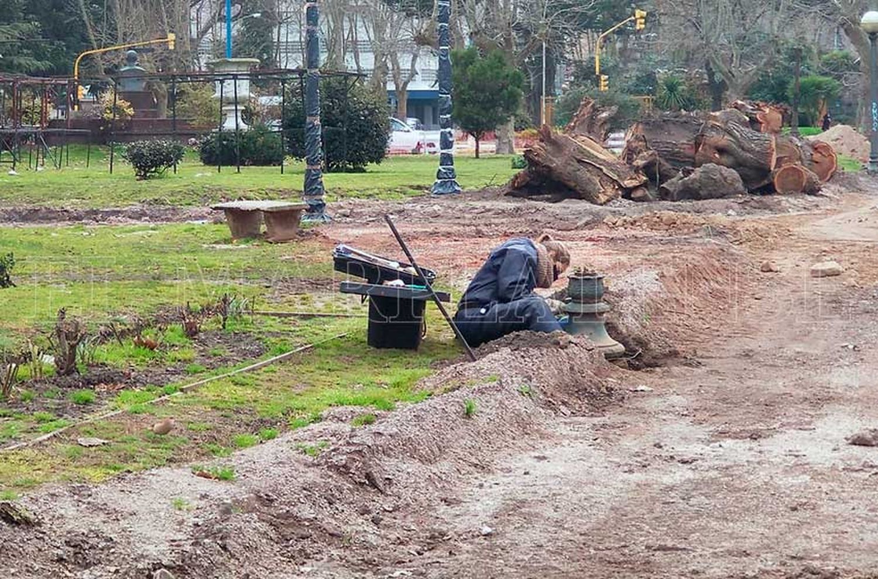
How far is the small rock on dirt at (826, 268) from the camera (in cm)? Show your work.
Edge pixels: (809, 271), (843, 268)
Physical size ≈ 38.0 cm
Apparent size = sqrt((843 - 809)^2 + (271 - 268)^2) = 34 px
Focal length ≈ 1500 px
Distance from the camera = focal length * physical size / apparent size = 1500 * 38.0 / 34 = 1676.5 cm
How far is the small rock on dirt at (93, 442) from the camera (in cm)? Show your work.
Edge pixels: (77, 442), (109, 442)
Physical size ≈ 16.5 cm
Apparent size = 109 - 77 = 32 px
Distance from the camera = focal length * physical size / apparent size = 1500 * 16.5 / 32 = 773.4 cm
